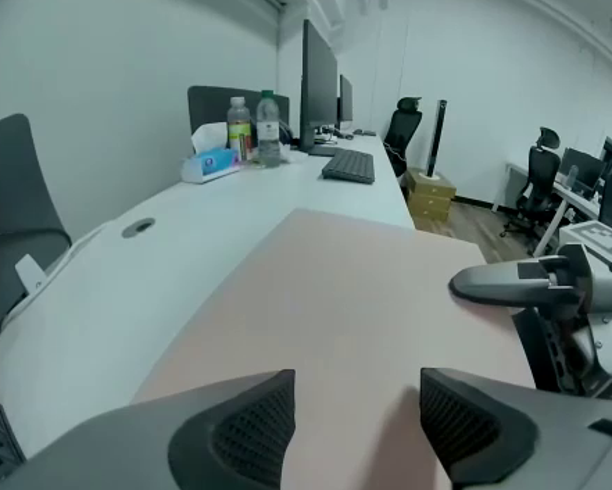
Of the pair pixel (498, 213) and pixel (275, 324), the one farther out is pixel (498, 213).
From the look of it, the pink cover at (328, 318) is 0.13 m from the camera.
Pixel (430, 108) has a depth from the camera of 1.91 m.
Depth-wise, of pixel (508, 132) and pixel (358, 332), the nearer is pixel (358, 332).
Seen from the camera, pixel (421, 181) lies at a depth of 1.92 m.
The z-distance from the camera to pixel (493, 163) is 1.90 m.
